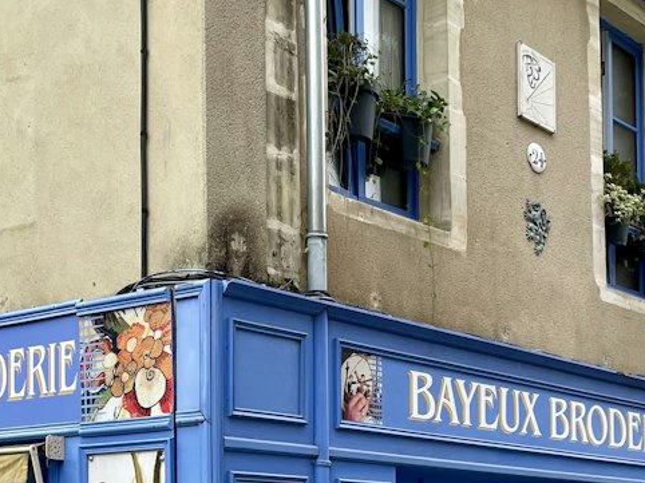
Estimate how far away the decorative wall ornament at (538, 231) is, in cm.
795.3
